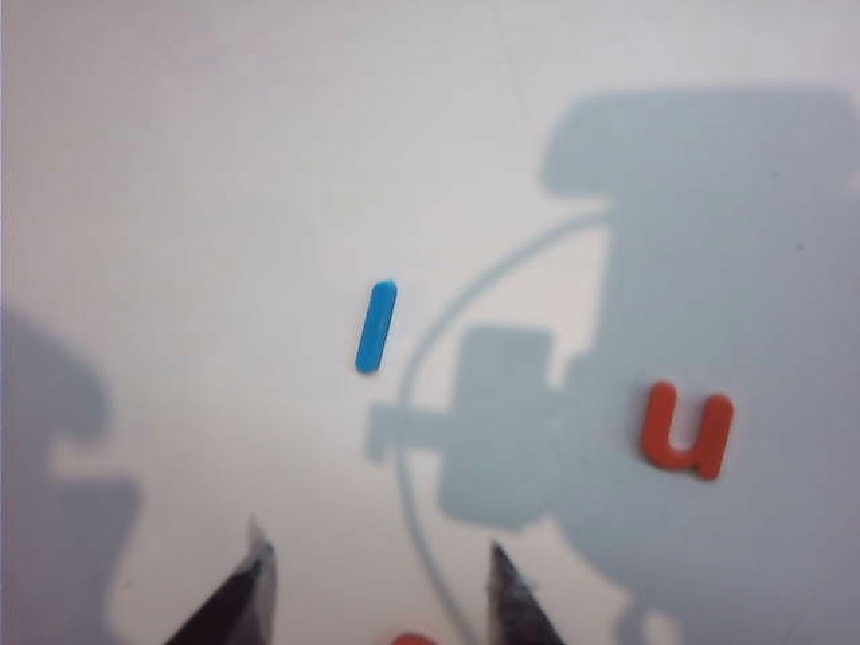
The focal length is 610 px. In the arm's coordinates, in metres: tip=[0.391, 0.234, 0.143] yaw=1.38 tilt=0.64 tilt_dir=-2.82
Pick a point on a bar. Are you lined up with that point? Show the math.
Bar: pixel (378, 327)
Where the gripper would land, going straight down: (527, 439)
Offset right in the picture ~ -0.052 m
Offset up in the picture ~ 0.035 m
Picture right, in the arm's axes = (cos(yaw), sin(yaw)) = (cos(1.38), sin(1.38)) = (0.190, 0.982)
Picture up, in the arm's axes = (-sin(yaw), cos(yaw)) = (-0.982, 0.190)
Move = offset right * picture right + offset up * picture up = -0.052 * (0.190, 0.982) + 0.035 * (-0.982, 0.190) = (-0.044, -0.044) m
New position = tip + move = (0.391, 0.234) + (-0.044, -0.044) = (0.347, 0.190) m
Distance to move = sqrt((-0.044)**2 + (-0.044)**2) = 0.062 m
Lined up (within 0.02 m)? 0.062 >= 0.02, so no
